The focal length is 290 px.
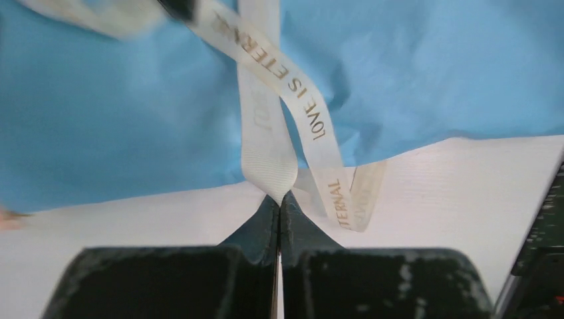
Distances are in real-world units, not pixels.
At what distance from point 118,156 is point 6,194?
0.274 feet

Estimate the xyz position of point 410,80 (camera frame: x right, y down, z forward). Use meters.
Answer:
(0.084, -0.053, 0.187)

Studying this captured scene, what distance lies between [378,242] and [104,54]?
29.1cm

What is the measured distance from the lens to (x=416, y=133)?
203mm

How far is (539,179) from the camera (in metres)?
0.27

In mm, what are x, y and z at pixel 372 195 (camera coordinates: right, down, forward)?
(86, 33, 278)

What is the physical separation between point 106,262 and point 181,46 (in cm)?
16.5

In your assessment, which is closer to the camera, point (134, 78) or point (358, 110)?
point (134, 78)

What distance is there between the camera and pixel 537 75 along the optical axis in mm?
189

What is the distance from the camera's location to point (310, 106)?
19.2 cm

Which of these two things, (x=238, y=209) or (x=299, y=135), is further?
(x=238, y=209)

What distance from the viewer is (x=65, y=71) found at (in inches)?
6.42

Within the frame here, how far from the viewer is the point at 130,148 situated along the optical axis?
0.19 meters

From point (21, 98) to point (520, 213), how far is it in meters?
0.42

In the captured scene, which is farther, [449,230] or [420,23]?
[449,230]

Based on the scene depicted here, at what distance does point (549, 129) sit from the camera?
20.9 centimetres

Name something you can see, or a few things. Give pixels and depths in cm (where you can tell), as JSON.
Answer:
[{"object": "ribbon", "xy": [266, 142]}, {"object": "light-blue paper", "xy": [100, 119], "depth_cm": 18.0}]

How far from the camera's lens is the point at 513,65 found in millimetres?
186
